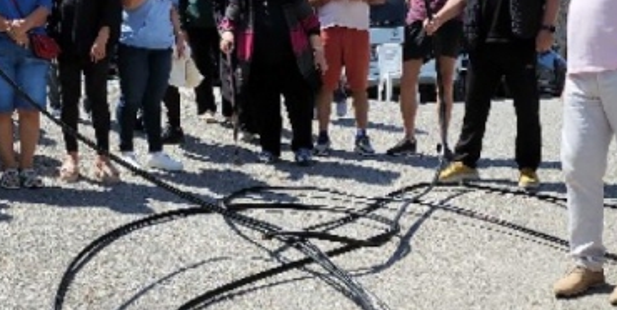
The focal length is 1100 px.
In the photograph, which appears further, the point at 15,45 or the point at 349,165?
the point at 349,165

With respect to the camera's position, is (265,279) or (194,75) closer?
(265,279)

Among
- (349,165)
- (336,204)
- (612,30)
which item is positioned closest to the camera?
(612,30)

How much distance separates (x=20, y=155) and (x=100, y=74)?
74 centimetres

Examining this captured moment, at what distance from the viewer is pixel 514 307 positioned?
489 centimetres

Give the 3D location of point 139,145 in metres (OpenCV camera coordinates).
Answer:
(-1.29, -0.07, 8.38)

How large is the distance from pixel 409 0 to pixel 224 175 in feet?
6.52

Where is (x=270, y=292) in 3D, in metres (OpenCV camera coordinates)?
(-0.17, 0.64, 5.13)

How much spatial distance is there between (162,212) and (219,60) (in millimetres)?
3049

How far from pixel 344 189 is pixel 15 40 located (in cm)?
234

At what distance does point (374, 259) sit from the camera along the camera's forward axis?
5.68 metres

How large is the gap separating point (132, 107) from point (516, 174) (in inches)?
108

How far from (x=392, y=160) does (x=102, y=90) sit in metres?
2.42

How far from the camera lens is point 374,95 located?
1639cm

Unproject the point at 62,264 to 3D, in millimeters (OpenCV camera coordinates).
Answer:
(-1209, 537, 5408)

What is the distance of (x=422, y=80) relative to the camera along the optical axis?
16.4m

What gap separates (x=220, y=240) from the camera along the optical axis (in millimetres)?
5938

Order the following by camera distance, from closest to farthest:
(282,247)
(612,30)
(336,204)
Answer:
(612,30) → (282,247) → (336,204)

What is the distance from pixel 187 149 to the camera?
8.59m

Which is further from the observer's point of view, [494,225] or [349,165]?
[349,165]

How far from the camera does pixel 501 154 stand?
8.79 meters

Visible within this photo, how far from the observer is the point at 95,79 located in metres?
7.09

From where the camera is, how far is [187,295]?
16.6 feet
